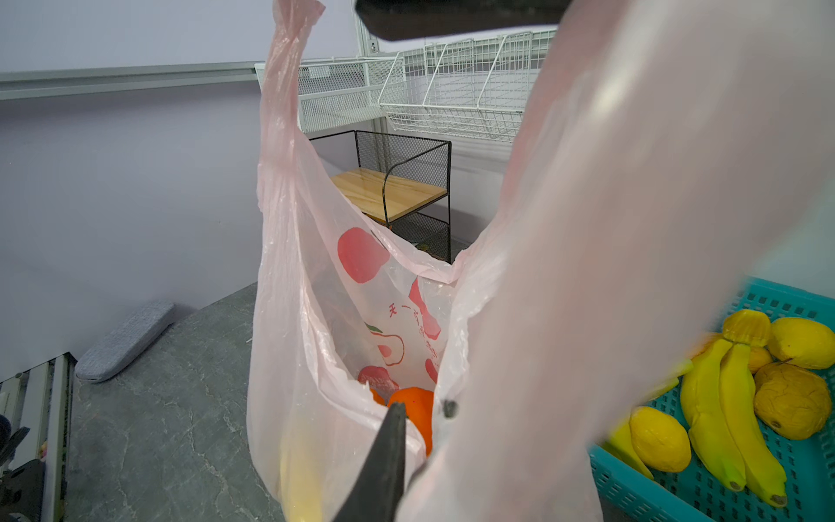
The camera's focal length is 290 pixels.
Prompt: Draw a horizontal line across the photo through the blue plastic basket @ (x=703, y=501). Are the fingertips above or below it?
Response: Above.

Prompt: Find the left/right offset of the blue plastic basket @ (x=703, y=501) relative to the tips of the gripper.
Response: 277 mm right.

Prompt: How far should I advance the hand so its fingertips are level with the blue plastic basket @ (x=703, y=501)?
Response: Approximately 88 mm.

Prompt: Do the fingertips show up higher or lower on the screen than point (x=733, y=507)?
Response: Higher.

